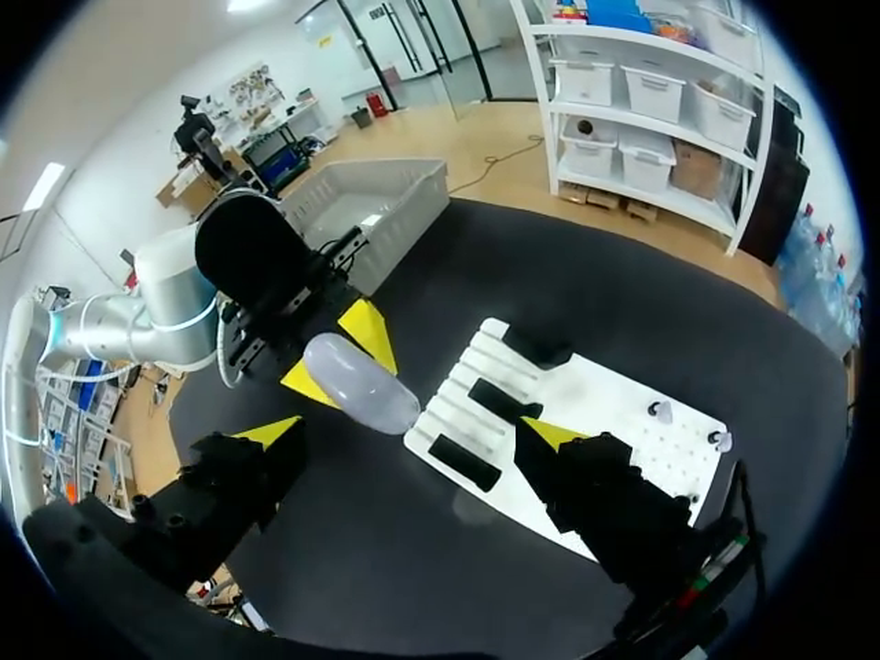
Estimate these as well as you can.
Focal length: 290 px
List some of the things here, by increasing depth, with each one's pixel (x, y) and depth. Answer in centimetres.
1. white plastic rack board: [545, 395], 24.0 cm
2. white storage box: [393, 201], 51.9 cm
3. white storage box: [593, 154], 109.7 cm
4. cardboard box: [646, 212], 110.9 cm
5. cardboard box: [569, 191], 139.8 cm
6. red trash can: [374, 101], 335.1 cm

